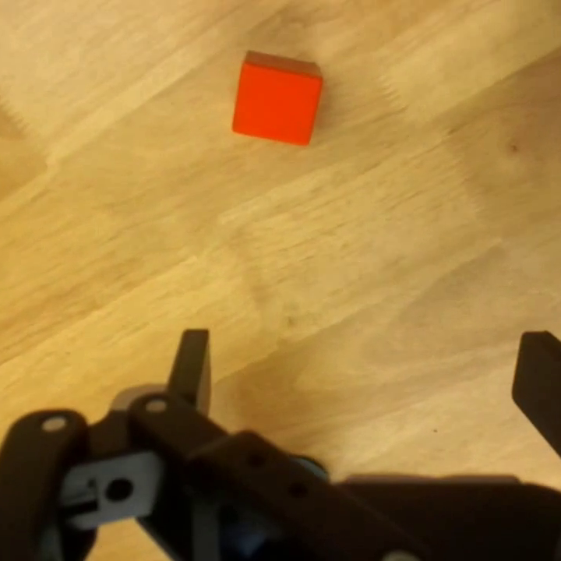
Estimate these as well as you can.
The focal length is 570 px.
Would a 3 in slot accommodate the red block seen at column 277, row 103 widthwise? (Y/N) Y
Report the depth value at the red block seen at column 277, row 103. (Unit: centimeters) 23.3
